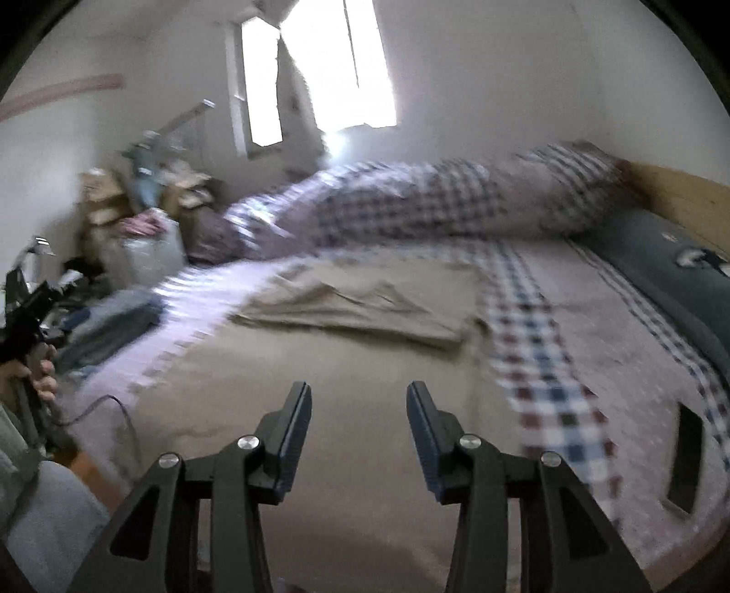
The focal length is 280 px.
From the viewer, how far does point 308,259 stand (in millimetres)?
923

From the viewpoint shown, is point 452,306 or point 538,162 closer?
point 452,306

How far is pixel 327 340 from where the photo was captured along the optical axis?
0.483 m

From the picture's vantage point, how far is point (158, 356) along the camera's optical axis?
1.621ft

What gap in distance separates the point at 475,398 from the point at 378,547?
209mm

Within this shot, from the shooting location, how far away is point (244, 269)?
98.2cm

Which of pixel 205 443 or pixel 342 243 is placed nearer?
pixel 205 443

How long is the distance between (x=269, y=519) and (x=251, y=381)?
0.222 m

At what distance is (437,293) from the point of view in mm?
568

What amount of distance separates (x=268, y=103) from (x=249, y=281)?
125.3cm

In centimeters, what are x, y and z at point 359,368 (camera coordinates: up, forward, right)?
(-7.5, 39.9, -0.1)

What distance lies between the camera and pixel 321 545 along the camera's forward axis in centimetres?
19.1

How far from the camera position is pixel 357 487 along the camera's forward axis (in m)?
0.237

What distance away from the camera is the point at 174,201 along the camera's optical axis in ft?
4.136

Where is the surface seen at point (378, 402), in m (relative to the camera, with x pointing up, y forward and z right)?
(-0.105, 0.334, 0.022)

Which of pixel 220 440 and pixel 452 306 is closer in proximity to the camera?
pixel 220 440

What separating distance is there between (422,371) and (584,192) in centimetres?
88.4
